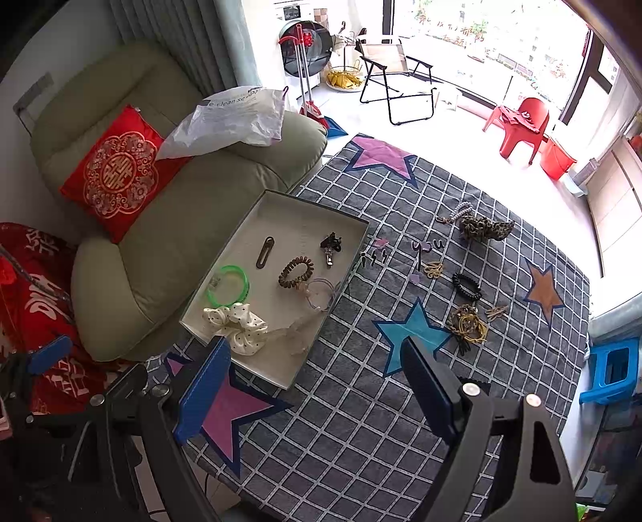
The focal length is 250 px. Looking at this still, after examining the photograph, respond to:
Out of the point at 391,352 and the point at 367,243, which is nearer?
the point at 391,352

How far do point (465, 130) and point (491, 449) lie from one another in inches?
81.11

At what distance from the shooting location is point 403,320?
36.7 centimetres

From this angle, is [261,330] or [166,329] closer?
[261,330]

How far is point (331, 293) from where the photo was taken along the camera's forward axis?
0.390 m

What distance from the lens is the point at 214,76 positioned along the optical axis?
2.371ft

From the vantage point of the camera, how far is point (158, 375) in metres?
0.355

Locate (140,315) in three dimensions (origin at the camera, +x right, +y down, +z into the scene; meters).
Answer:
(-0.453, 0.108, 0.523)

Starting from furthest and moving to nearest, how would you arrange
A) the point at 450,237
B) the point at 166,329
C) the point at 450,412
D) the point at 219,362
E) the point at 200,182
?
the point at 200,182
the point at 166,329
the point at 450,237
the point at 219,362
the point at 450,412

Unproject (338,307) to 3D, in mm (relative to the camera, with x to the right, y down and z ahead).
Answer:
(39, 52, 384)

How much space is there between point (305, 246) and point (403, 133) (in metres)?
1.477

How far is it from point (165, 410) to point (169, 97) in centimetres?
112.6

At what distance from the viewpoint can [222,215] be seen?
0.605 metres

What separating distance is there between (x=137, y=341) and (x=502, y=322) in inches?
33.59

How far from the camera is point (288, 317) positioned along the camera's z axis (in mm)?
381

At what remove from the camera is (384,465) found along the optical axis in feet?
0.906

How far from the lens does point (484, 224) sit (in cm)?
37.2

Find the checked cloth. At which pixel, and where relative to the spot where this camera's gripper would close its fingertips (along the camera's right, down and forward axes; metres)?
(361, 402), offset (0.068, 0.150, 0.194)
